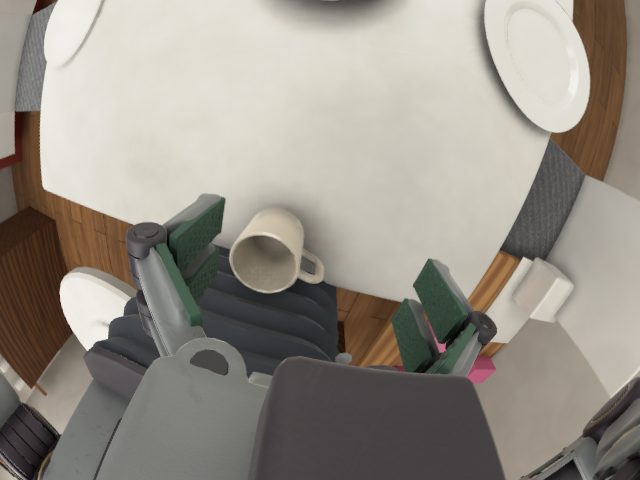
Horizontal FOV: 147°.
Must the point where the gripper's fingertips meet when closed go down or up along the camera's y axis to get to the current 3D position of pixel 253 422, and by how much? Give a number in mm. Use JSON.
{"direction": "down", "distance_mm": 17}

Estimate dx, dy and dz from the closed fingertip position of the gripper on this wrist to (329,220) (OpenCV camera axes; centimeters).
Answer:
(1.4, -4.2, 20.9)

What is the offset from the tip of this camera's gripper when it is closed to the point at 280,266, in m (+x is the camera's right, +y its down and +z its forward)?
(-0.054, 0.022, 0.207)

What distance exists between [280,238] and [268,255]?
0.109 meters

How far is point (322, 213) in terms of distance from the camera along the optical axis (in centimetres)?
34.0

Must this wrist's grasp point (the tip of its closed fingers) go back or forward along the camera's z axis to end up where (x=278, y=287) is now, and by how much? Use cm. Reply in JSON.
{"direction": "forward", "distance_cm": 16.4}

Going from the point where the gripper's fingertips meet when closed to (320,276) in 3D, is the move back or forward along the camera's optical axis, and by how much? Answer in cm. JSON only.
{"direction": "forward", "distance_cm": 17.6}

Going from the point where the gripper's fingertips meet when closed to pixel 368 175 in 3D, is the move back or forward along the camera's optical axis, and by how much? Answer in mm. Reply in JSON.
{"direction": "forward", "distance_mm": 178}

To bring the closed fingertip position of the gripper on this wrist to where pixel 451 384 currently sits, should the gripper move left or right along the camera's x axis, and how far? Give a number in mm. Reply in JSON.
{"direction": "right", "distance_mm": 20}

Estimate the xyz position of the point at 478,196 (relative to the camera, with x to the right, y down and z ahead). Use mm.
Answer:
(238, -65, 318)

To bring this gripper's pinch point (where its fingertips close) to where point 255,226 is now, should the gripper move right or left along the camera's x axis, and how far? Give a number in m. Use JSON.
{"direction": "left", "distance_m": 0.073}

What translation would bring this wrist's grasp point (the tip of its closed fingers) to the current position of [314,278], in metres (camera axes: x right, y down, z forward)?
(-0.006, 0.032, 0.167)

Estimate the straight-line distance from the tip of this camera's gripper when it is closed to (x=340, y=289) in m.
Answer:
1.234

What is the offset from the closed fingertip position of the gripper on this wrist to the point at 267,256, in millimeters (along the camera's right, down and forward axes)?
(-77, 9, 226)

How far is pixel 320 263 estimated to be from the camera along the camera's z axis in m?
0.337

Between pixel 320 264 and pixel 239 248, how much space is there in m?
0.110

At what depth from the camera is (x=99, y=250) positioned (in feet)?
4.244

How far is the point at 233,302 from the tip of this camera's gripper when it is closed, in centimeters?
18.2

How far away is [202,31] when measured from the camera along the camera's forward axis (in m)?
0.222

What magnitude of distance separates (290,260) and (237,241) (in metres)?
0.097
